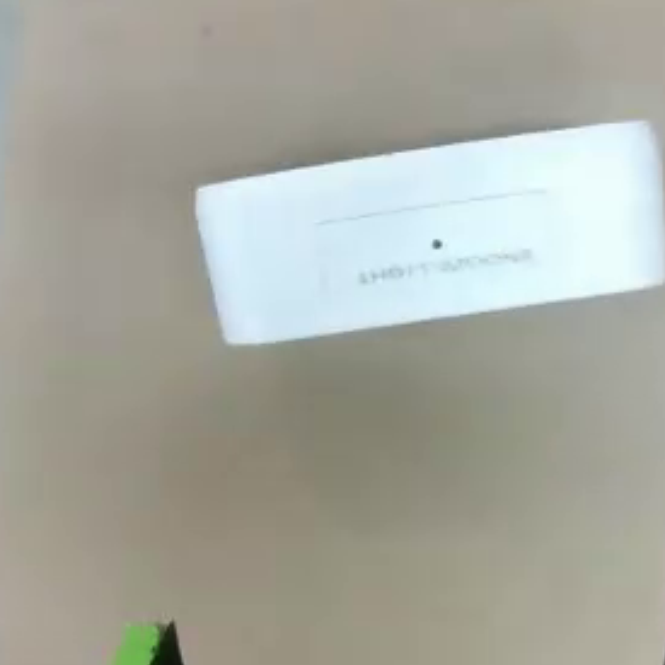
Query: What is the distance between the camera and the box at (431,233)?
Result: It's 240 mm away.
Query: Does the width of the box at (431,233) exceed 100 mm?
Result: No.
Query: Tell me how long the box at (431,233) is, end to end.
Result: It's 134 mm long.
